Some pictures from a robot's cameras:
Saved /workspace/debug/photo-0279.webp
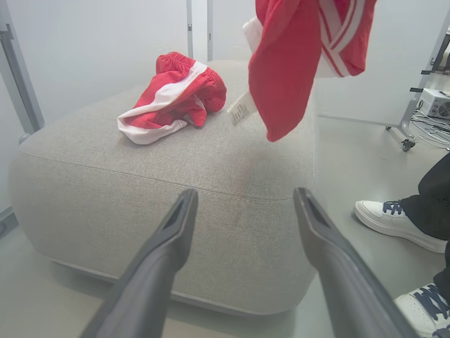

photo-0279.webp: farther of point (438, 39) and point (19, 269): Point (438, 39).
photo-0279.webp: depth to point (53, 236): 41.6 cm.
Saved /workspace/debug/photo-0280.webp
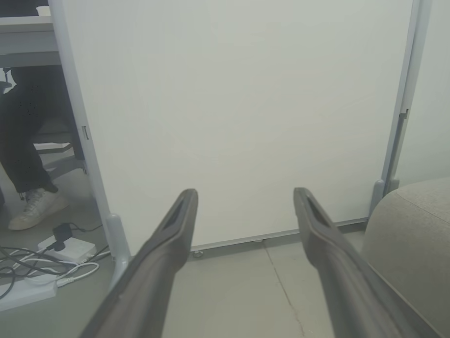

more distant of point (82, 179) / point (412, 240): Point (82, 179).
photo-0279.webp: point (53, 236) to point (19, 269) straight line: 27.4 cm.
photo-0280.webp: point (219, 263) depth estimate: 82.9 cm.
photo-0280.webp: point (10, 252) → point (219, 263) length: 80.4 cm.
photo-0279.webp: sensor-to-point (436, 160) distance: 102.8 cm.
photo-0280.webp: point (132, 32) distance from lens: 54.1 cm.
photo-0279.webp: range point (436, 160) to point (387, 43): 59.7 cm.
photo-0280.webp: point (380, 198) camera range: 85.4 cm.
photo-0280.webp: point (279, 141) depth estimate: 71.1 cm.
